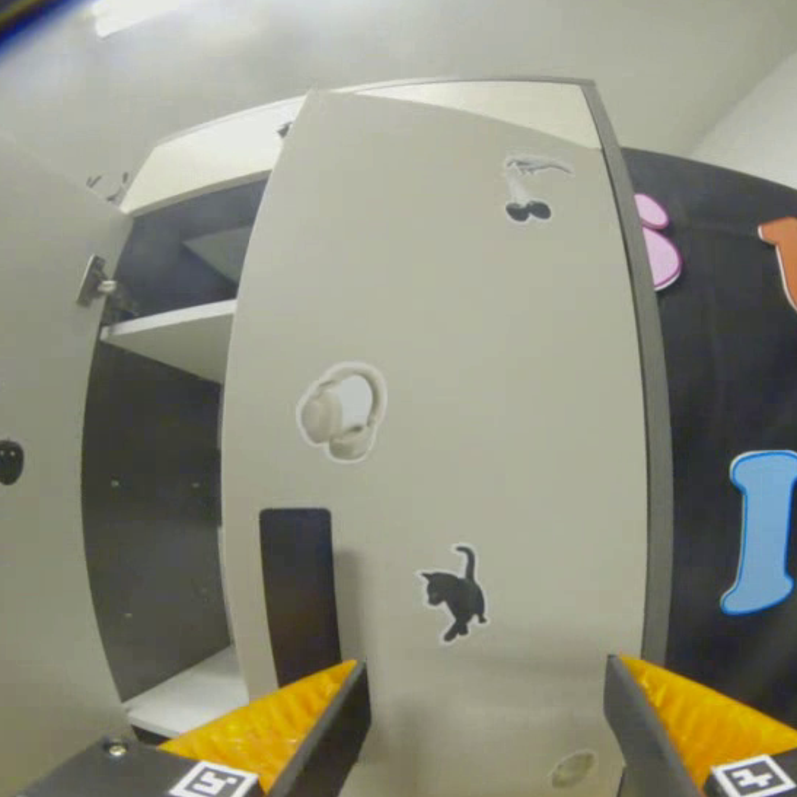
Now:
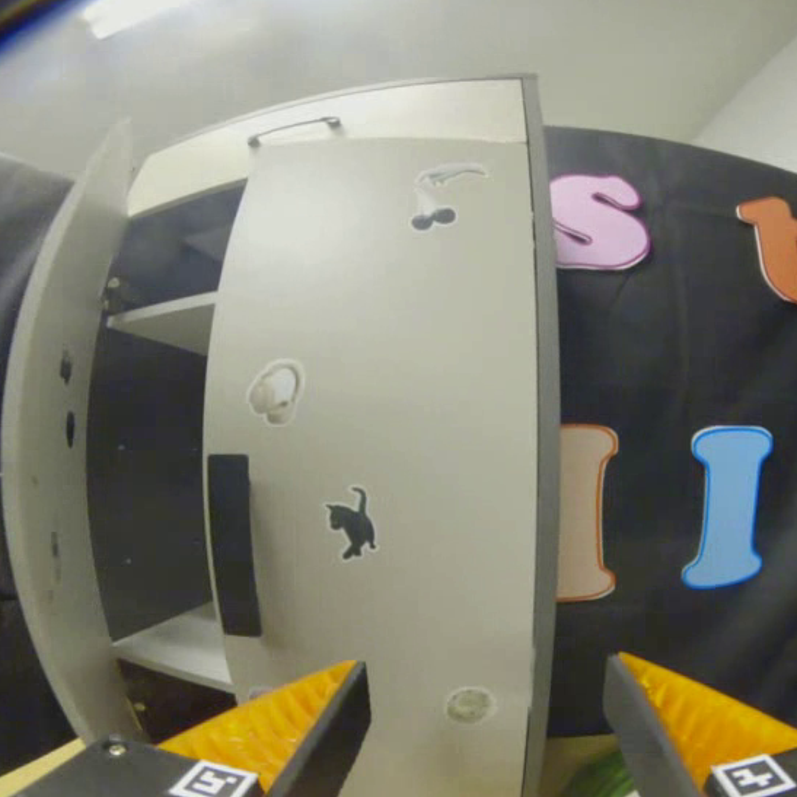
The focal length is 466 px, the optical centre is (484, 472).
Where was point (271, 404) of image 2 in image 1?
[336, 428]
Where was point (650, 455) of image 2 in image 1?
[690, 484]
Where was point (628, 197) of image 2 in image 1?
[657, 216]
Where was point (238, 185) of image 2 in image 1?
[252, 180]
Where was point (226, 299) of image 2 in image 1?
[249, 305]
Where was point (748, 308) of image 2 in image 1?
[772, 331]
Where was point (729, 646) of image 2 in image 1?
[762, 669]
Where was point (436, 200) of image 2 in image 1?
[526, 190]
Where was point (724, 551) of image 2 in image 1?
[760, 576]
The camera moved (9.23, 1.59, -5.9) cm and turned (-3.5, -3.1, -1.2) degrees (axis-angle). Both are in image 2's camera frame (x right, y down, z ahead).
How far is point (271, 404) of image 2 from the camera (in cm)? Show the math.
Same point in image 1: (336, 428)
Lens distortion: too large to triangulate
Depth by eye ~ 35.9 cm
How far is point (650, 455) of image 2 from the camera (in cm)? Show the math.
Same point in image 1: (690, 484)
Lens distortion: too large to triangulate
Depth by eye ~ 73.4 cm
